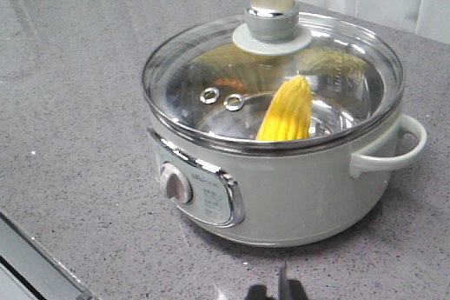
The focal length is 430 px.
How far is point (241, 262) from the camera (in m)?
0.42
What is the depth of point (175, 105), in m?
0.41
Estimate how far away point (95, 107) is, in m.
0.61
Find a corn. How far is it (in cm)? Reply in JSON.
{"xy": [287, 117], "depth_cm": 42.1}
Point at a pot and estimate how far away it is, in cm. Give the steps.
Pixel: (287, 193)
Edge pixels: (156, 165), (402, 87)
Span in the image = sqrt((402 - 156)**2 + (165 - 87)**2) = 258 px
Actual span ~ 22.6 cm
Distance = focal length * actual span / span in the image = 430 * 22.6 / 258 = 37.7 cm
